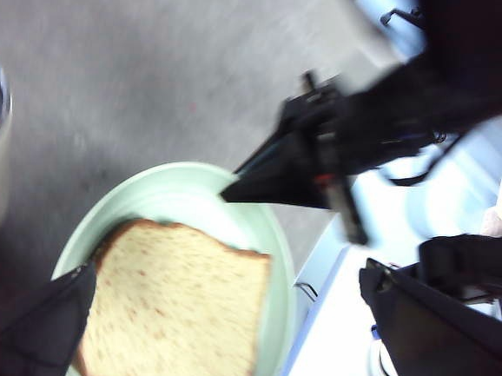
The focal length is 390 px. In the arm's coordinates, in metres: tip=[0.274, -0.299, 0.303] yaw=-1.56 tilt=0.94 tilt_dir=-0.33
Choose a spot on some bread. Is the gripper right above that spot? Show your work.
Bread: pixel (176, 314)
Where the gripper would land: (137, 336)
Gap right in the image ≈ 0.024 m
Gap up in the image ≈ 0.016 m
Image right, in the arm's axes = (cos(yaw), sin(yaw)) = (cos(-1.56), sin(-1.56)) = (0.011, -1.000)
Image up, in the arm's axes = (-sin(yaw), cos(yaw)) = (1.000, 0.011)
Move = gap right * image right + gap up * image up = 0.024 * (0.011, -1.000) + 0.016 * (1.000, 0.011) = (0.016, -0.024) m
Goal = tip + move = (0.274, -0.299) + (0.016, -0.024) = (0.290, -0.323) m
Distance to move = sqrt(0.016^2 + (-0.024)^2) = 0.029 m
Lined up (within 0.02 m)? 0.029 >= 0.02, so no
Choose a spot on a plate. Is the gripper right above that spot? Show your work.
Plate: pixel (164, 180)
Where the gripper would land: (137, 336)
Gap right in the image ≈ 0.003 m
Gap up in the image ≈ 0.101 m
Image right, in the arm's axes = (cos(yaw), sin(yaw)) = (cos(-1.56), sin(-1.56)) = (0.011, -1.000)
Image up, in the arm's axes = (-sin(yaw), cos(yaw)) = (1.000, 0.011)
Move = gap right * image right + gap up * image up = 0.003 * (0.011, -1.000) + 0.101 * (1.000, 0.011) = (0.101, -0.002) m
Goal = tip + move = (0.274, -0.299) + (0.101, -0.002) = (0.375, -0.301) m
Distance to move = sqrt(0.101^2 + (-0.002)^2) = 0.101 m
Lined up (within 0.02 m)? 0.101 >= 0.02, so no
